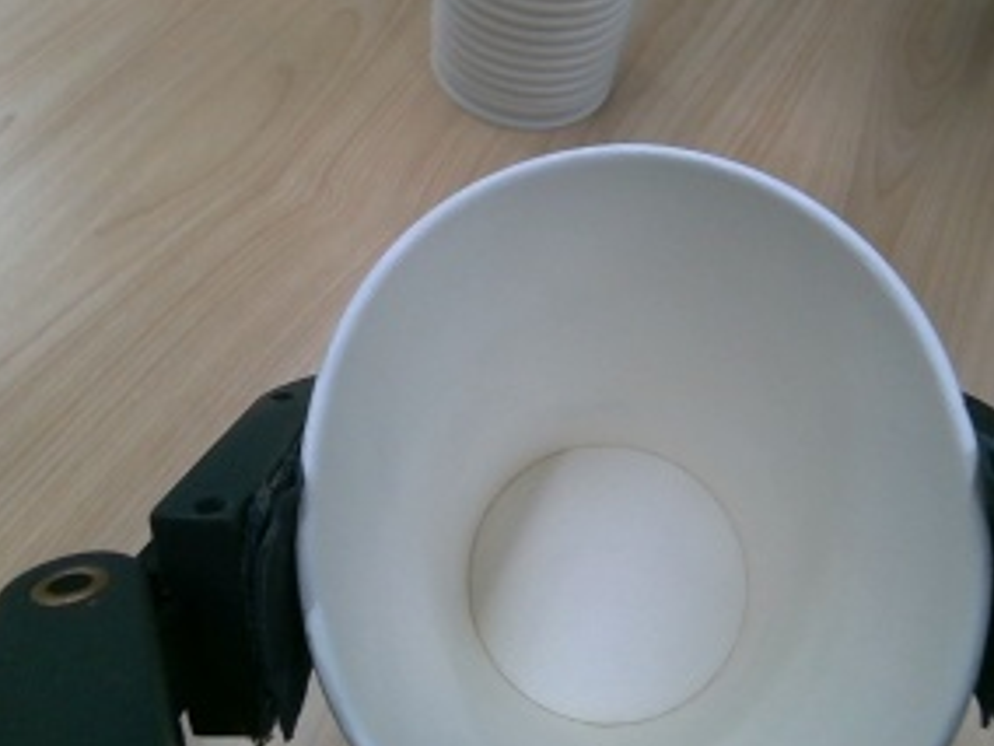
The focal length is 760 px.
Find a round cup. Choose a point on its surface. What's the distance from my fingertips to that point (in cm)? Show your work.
Where the fingertips would meet: pixel (596, 464), depth: about 11.4 cm
Round cup: pixel (649, 548), depth: about 13.2 cm
Ahead = object depth - fingertip depth = 13.2 - 11.4 = 1.8 cm
Right of the fingertips: about 1.1 cm
Down from the fingertips: about 1.6 cm
Distance = sqrt(ahead^2 + right^2 + down^2) = sqrt(1.8^2 + 1.1^2 + 1.6^2) = 2.6 cm
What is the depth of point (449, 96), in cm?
28.7
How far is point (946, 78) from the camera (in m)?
0.333
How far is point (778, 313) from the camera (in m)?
0.094
